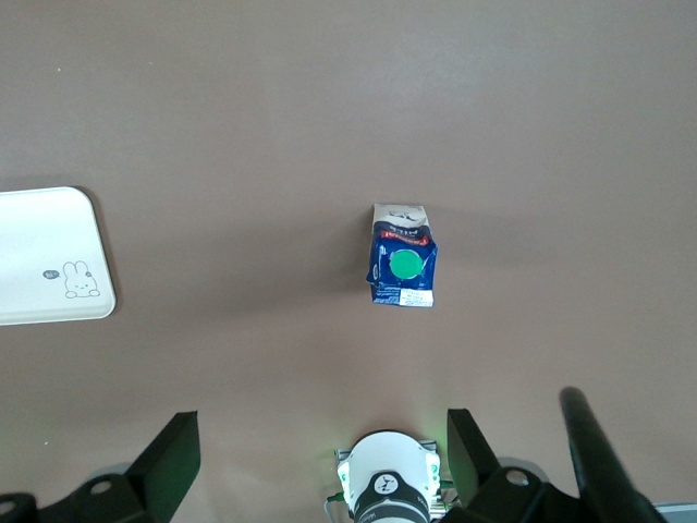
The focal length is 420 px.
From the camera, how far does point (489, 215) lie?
646mm

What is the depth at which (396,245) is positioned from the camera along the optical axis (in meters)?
0.471

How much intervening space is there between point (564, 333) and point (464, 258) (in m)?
0.220

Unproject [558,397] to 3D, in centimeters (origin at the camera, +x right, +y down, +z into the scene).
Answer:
(36.5, 23.6, 73.8)

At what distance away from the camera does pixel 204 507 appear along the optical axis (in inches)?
33.23

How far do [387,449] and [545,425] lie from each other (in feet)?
0.955

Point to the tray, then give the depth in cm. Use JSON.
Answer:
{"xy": [48, 255], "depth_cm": 67.8}

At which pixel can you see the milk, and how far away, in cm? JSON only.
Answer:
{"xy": [404, 269], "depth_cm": 46.5}

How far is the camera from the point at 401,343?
71.8 cm

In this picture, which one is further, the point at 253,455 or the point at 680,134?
the point at 253,455

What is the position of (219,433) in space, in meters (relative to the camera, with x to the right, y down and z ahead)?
(-0.247, 0.319, 0.787)

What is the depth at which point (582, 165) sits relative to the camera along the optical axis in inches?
24.35

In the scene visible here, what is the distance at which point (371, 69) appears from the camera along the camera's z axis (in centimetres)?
58.9

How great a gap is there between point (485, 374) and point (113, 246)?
65.8 cm

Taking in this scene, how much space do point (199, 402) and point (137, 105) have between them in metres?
0.512

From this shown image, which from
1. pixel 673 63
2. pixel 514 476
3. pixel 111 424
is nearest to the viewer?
pixel 514 476

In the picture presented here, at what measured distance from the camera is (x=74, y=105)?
0.617 meters

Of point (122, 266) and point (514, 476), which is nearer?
point (514, 476)

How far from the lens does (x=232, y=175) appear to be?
0.641m
